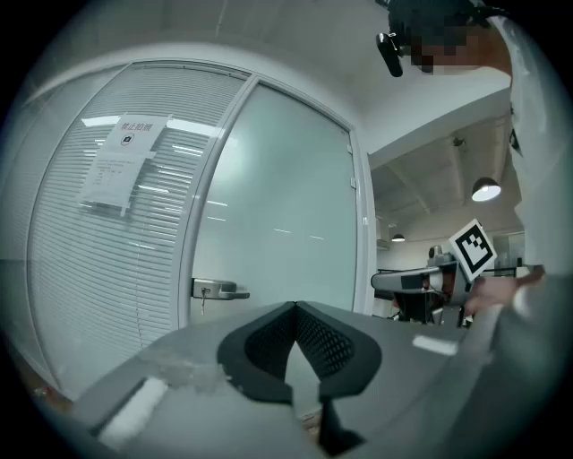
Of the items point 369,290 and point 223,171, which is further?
point 369,290

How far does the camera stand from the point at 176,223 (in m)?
0.394

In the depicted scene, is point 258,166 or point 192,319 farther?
point 258,166

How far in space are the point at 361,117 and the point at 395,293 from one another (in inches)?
66.63

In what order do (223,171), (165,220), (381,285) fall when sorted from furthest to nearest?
1. (223,171)
2. (165,220)
3. (381,285)

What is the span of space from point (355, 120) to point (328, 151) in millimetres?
678

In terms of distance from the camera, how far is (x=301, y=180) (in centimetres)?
68.4

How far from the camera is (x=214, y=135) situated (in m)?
0.470

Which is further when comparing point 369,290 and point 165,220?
point 369,290

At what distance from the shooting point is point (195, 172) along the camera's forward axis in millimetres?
430

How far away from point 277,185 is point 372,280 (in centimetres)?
55.4

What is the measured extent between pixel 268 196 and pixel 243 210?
0.427 ft

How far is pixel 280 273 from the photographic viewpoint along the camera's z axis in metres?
0.582

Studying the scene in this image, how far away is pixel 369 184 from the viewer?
889 mm

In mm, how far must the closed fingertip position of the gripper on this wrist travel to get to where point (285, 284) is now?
512

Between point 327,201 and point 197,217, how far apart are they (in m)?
0.644

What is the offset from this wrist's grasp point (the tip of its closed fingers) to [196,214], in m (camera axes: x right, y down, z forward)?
(-0.340, -0.111, 0.322)

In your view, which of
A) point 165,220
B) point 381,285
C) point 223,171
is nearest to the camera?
point 381,285

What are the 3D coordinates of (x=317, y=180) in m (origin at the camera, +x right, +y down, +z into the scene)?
(0.164, -0.285, 0.733)

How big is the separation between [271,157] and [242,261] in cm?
51.1

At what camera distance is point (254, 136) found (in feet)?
1.940

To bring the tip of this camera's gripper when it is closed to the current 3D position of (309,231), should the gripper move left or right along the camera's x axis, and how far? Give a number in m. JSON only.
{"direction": "right", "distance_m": 0.096}

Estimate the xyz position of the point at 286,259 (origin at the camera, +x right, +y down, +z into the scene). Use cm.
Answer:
(-1.2, 13.0, 60.2)

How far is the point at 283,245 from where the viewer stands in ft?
1.980

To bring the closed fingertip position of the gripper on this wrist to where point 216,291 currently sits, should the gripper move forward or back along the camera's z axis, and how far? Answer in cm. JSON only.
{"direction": "forward", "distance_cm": 33.3}

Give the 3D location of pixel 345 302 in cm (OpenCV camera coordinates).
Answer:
(34.1, 43.4, 72.6)

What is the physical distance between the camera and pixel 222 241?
0.496m
